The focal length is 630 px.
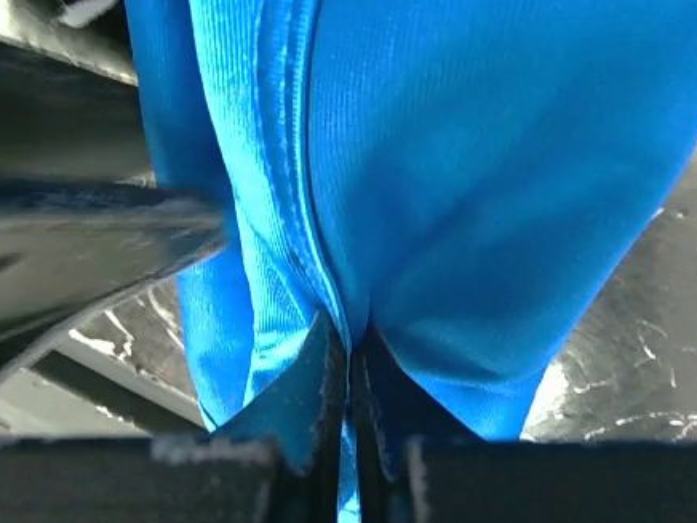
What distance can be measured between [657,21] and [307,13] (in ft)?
0.159

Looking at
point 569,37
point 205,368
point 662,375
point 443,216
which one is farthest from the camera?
point 205,368

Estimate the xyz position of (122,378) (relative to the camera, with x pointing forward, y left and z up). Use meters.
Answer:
(0.220, 0.079, -0.041)

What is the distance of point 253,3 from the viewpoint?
87 mm

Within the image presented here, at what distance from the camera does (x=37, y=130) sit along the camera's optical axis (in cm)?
9.9

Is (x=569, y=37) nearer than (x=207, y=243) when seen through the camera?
Yes

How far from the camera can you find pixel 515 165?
103 mm

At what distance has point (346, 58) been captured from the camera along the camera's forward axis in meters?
0.092

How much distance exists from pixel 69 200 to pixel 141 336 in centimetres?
11.4

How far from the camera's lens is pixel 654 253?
0.372 feet

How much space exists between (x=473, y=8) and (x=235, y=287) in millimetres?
77

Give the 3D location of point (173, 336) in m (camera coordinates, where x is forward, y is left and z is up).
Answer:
(0.187, 0.052, -0.022)

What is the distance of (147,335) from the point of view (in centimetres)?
19.1

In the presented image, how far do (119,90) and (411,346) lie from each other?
0.072m

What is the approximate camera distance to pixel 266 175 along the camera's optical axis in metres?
0.102

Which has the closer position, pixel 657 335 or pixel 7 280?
pixel 7 280

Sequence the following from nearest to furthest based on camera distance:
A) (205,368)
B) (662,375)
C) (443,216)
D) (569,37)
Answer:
(569,37) < (443,216) < (662,375) < (205,368)

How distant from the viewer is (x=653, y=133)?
0.095 meters

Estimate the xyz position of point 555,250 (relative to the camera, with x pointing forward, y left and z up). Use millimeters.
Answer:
(111, -37, 2)

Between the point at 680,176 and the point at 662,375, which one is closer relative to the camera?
the point at 680,176

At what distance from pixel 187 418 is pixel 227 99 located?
15.9cm

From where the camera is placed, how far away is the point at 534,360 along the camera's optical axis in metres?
0.129
